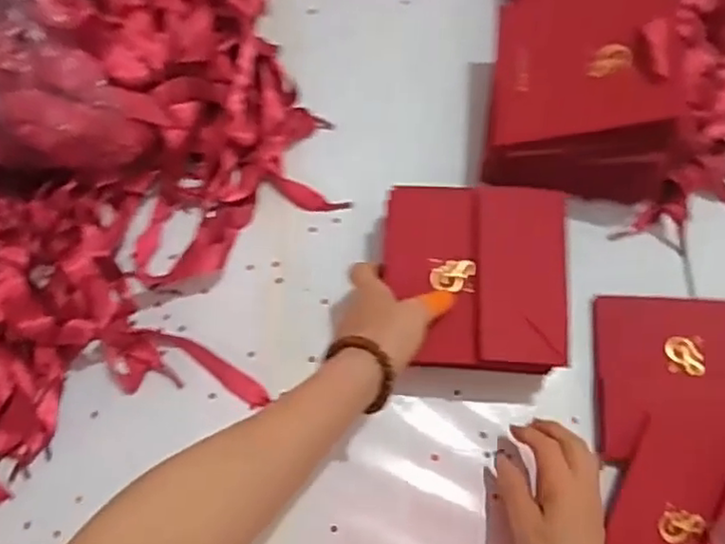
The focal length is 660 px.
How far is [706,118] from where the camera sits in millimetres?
548

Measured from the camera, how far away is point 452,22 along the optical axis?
0.687m

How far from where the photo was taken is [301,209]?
58.7 centimetres

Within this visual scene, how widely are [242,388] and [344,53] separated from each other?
338 mm

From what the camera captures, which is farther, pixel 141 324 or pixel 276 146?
pixel 276 146

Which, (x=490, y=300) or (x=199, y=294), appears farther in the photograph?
(x=199, y=294)

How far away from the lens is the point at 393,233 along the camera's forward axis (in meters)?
0.533

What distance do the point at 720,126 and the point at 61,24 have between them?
512mm

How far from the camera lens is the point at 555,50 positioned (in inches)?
22.73

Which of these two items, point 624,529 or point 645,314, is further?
point 645,314

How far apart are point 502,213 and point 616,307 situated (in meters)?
0.133

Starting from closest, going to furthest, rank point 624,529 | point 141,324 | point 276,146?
point 624,529, point 141,324, point 276,146

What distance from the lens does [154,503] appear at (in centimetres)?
29.7

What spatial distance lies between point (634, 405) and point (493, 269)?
0.513 feet

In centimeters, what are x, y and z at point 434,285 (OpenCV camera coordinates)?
(5.5, 1.3, 51.3)

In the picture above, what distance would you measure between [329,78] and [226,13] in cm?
11.8

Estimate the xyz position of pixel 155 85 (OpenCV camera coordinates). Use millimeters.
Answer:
(-169, -146, 564)

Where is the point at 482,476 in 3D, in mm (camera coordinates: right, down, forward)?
(95, 163, 504)

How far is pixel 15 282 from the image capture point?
50.8cm

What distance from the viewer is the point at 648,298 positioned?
22.24 inches

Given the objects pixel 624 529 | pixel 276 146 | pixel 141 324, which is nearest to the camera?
pixel 624 529

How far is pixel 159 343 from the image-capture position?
53.6 cm

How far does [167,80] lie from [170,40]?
0.030 meters
